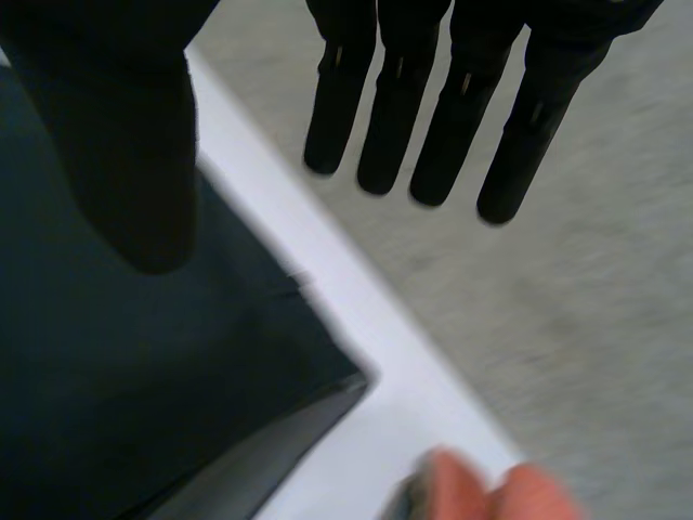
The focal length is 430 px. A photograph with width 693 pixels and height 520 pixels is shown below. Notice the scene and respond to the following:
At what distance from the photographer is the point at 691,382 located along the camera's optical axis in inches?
19.95

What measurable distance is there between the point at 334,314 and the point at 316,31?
1.507 ft

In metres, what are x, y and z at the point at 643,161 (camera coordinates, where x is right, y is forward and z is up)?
(0.359, 0.504, 0.113)

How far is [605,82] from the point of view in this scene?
0.511 metres

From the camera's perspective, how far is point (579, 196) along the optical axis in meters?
0.538

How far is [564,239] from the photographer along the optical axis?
55.1 centimetres

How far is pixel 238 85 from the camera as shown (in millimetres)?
751

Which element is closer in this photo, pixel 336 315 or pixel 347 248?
pixel 336 315

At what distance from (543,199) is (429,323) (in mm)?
237

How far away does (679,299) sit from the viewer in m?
0.503

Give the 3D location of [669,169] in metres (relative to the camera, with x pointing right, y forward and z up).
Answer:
(0.383, 0.494, 0.102)

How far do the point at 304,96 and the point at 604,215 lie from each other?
472mm

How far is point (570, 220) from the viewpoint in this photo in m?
0.546

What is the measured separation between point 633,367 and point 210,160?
605mm

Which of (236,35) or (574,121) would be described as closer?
(574,121)

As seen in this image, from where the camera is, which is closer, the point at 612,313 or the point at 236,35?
the point at 612,313

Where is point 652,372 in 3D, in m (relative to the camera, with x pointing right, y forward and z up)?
(0.384, 0.523, -0.143)

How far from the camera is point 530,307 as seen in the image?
1.903 feet

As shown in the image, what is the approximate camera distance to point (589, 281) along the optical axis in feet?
1.784

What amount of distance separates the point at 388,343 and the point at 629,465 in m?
0.350

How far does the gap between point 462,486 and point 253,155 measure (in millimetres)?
536
